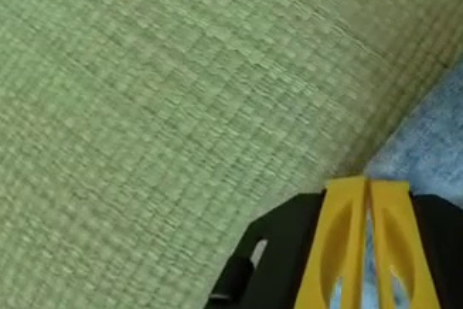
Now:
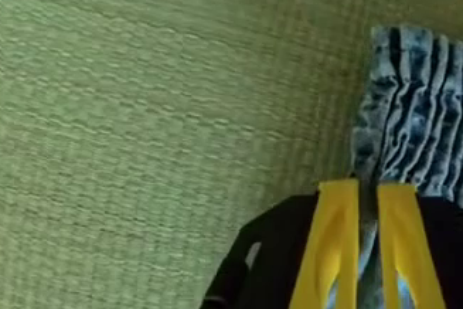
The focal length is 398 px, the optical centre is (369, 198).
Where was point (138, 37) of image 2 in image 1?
out of view
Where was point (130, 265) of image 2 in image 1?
out of view
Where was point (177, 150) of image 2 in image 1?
out of view
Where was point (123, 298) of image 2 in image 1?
out of view
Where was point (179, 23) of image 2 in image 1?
out of view
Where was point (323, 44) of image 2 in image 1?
out of view
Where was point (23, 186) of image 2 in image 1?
out of view
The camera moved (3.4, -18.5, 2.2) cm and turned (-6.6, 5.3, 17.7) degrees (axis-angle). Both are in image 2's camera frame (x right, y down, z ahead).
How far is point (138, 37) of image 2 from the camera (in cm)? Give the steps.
Same point in image 1: out of view, so can't triangulate
Depth by eye ≈ 18.8 cm
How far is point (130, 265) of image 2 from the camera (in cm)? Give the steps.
Same point in image 1: out of view, so can't triangulate
Depth by eye ≈ 18.4 cm
